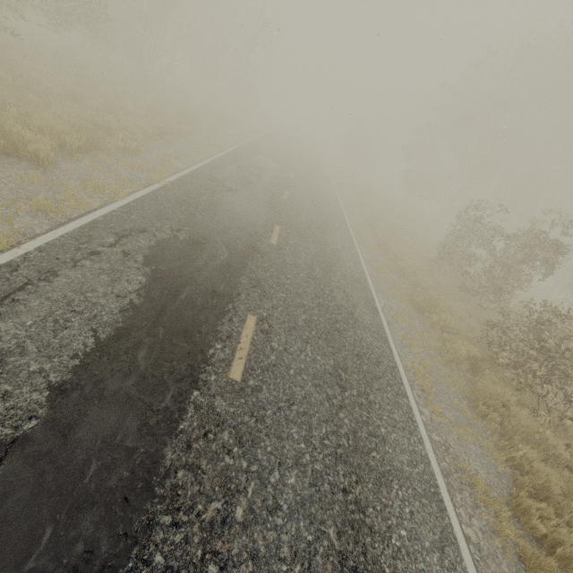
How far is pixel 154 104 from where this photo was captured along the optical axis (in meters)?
14.1

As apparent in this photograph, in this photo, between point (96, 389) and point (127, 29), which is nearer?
point (96, 389)

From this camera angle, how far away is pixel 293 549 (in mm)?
2850

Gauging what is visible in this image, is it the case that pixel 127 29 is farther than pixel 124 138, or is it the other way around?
pixel 127 29

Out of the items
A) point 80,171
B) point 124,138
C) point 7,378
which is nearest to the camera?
point 7,378

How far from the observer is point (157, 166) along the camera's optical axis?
9.61m

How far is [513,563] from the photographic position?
4148mm

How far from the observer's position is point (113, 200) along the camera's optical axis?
21.7 ft

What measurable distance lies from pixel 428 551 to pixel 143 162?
11.4 meters

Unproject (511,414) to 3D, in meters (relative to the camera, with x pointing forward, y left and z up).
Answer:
(6.80, -5.35, -3.03)

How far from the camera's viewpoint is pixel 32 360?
314 cm

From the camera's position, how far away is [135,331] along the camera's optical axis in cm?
398

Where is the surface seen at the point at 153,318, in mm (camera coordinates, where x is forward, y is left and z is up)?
(4293, 1992, -476)

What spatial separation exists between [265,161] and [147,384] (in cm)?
1616

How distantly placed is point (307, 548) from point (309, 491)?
512mm

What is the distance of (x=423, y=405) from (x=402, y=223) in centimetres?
1889

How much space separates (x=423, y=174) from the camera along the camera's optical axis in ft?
102

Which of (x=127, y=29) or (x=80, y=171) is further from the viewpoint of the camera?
(x=127, y=29)

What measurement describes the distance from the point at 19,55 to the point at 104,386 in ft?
51.9

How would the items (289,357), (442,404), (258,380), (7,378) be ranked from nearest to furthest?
(7,378) → (258,380) → (289,357) → (442,404)

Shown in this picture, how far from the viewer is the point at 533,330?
30.4ft

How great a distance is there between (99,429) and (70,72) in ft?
55.5
